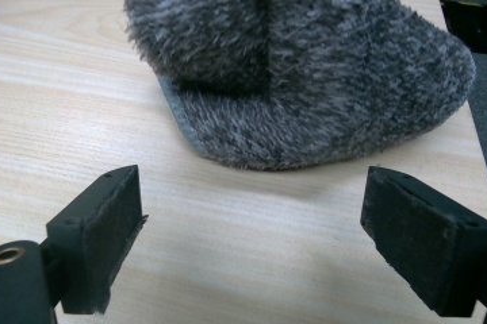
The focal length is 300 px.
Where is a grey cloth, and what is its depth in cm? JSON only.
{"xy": [305, 81], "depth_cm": 10.9}
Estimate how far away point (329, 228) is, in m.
0.120
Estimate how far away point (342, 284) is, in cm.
10.8
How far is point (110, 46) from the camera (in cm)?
18.3
